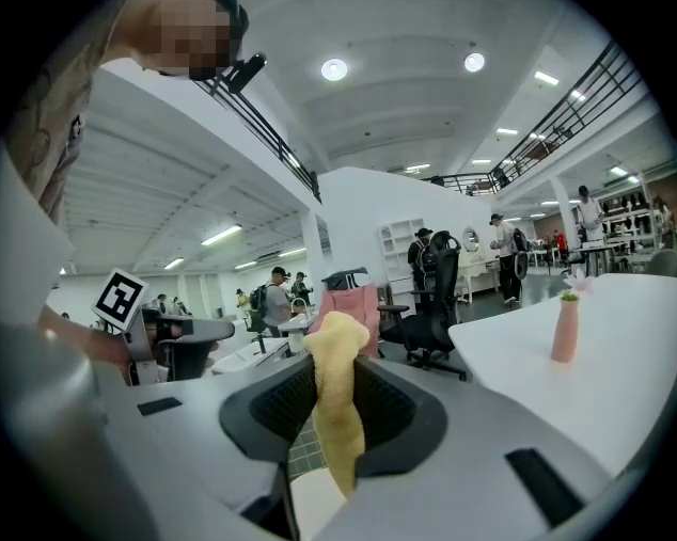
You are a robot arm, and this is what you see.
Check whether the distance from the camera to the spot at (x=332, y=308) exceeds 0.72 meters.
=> yes
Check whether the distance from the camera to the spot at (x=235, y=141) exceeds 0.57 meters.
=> yes
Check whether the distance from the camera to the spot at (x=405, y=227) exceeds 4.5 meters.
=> no
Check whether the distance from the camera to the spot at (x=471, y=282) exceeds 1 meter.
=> yes
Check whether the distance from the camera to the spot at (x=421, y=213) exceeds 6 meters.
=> no
